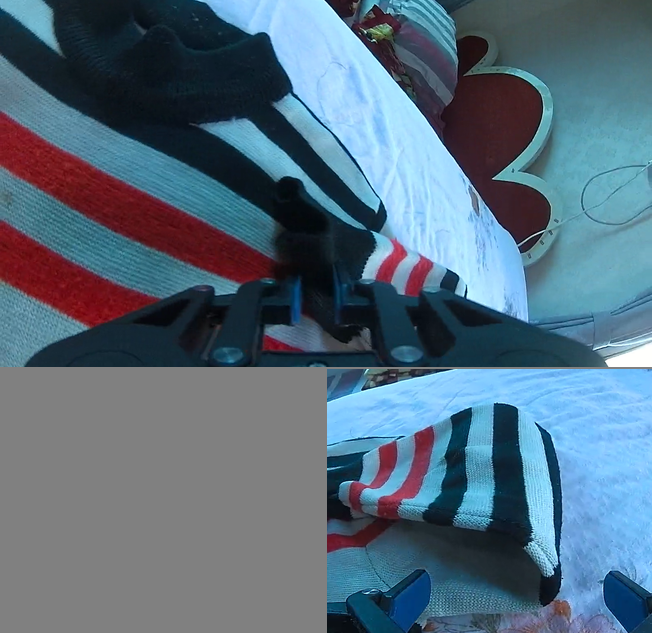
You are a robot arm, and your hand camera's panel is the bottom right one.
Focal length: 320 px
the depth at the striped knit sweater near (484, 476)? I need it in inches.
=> Approx. 7.1 inches
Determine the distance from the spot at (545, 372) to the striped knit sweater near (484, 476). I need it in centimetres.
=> Approx. 31.0 centimetres
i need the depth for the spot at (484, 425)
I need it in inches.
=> Approx. 8.4 inches
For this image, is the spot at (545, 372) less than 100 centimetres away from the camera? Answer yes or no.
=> Yes
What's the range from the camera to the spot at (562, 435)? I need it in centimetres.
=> Approx. 30.0 centimetres
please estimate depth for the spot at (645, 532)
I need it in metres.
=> Approx. 0.196 metres
